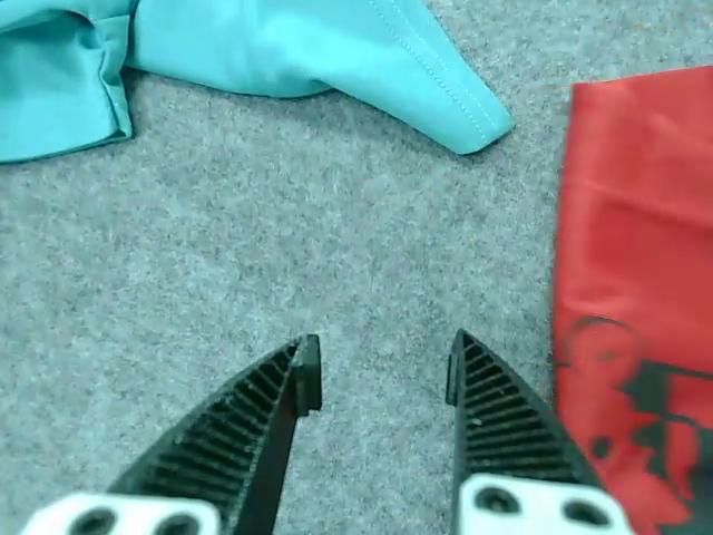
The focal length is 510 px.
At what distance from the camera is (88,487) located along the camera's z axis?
0.630 feet

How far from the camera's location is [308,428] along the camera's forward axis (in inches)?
7.72

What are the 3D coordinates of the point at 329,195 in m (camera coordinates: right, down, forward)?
(-0.006, -0.028, 0.206)

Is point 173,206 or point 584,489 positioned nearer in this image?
point 584,489

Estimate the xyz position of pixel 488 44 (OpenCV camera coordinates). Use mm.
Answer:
(61, -93, 215)

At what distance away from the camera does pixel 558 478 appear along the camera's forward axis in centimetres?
8.0

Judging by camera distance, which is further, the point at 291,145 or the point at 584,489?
the point at 291,145

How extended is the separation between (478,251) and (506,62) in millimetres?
81

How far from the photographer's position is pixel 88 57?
198mm

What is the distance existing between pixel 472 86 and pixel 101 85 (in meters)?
0.15

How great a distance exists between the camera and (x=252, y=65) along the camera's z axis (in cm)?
19.8

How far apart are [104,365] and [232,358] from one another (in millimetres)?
49

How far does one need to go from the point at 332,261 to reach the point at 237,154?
0.06 metres

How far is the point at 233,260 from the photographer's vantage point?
202 millimetres

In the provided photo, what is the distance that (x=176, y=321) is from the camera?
0.652 feet

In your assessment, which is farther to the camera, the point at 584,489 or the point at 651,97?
the point at 651,97

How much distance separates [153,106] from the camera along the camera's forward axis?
20.8 cm

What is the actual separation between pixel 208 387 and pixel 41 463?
68 millimetres

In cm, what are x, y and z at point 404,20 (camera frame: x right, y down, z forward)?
(2.4, -9.6, 20.1)

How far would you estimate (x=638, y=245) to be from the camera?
20.5 cm

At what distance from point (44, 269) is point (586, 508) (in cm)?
20.1
